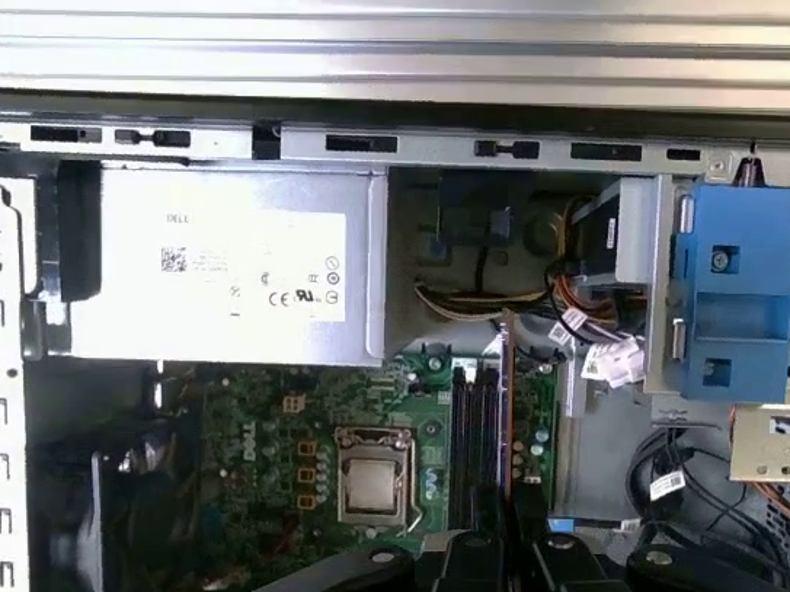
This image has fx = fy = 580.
For a two-finger grasp, how wide is the processor socket at (x=376, y=456)? A rough figure will do.
about 5 cm

Estimate the distance between the camera and the circuit board at (x=326, y=458). A rough figure will do.
about 38 cm

What depth would a depth sensor at the camera report for the processor socket at (x=376, y=456)? A rough figure will do.
about 38 cm

